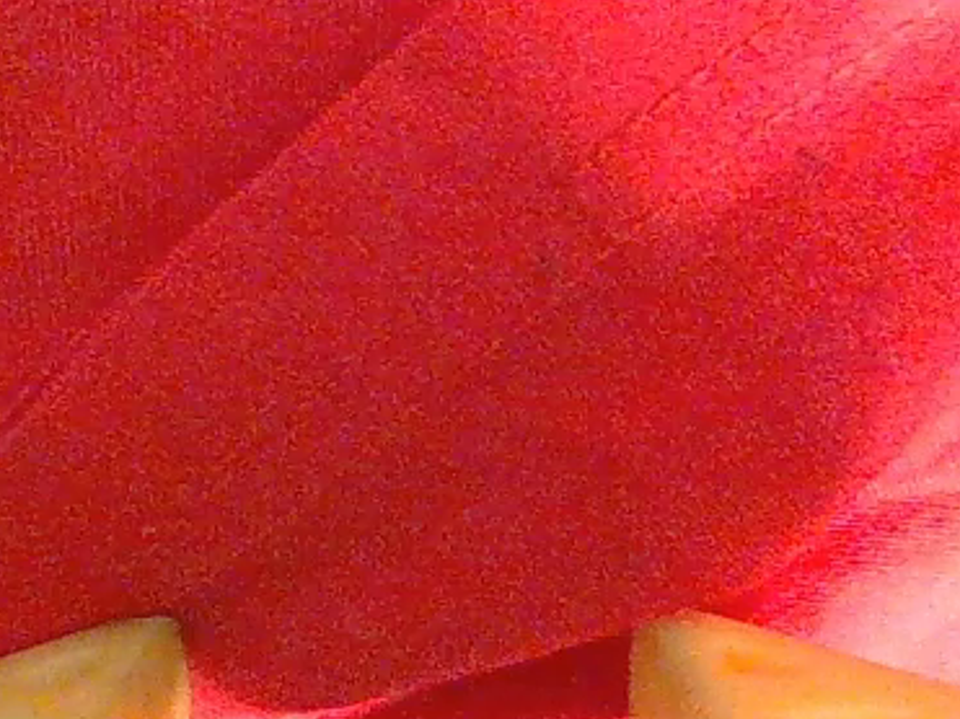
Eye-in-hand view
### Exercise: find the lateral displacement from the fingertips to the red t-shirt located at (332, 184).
Left by 0.6 centimeters

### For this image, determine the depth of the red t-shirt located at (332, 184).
About 7.9 centimeters

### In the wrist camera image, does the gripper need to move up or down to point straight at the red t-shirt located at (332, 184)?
Up

